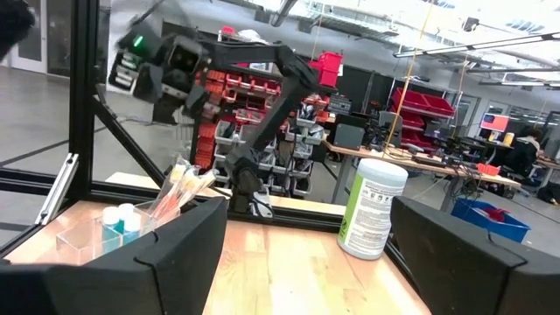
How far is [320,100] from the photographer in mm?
2246

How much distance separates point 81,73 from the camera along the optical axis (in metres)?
0.55

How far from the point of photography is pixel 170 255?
0.06 m

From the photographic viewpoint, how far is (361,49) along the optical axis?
5.16 metres

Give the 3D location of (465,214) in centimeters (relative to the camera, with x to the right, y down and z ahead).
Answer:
(179.9, 54.6, 272.1)

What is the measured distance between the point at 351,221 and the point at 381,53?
528.9 centimetres

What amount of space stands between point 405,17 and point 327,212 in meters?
4.80

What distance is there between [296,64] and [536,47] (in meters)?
5.77

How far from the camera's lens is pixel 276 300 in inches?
18.25

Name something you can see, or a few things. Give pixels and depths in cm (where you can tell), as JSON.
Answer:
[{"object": "green canister", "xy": [372, 206], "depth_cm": 60.5}, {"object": "clear plastic holder", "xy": [77, 243]}]

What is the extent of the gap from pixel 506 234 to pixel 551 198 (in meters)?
3.65

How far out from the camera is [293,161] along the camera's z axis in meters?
2.39

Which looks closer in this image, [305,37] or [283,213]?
[283,213]

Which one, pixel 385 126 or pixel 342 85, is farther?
pixel 342 85

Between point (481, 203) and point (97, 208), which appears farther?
point (481, 203)

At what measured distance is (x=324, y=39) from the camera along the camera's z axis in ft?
16.73

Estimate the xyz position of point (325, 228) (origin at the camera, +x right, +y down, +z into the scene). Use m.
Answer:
(0.112, 0.180, 0.724)

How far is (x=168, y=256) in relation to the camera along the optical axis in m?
0.06
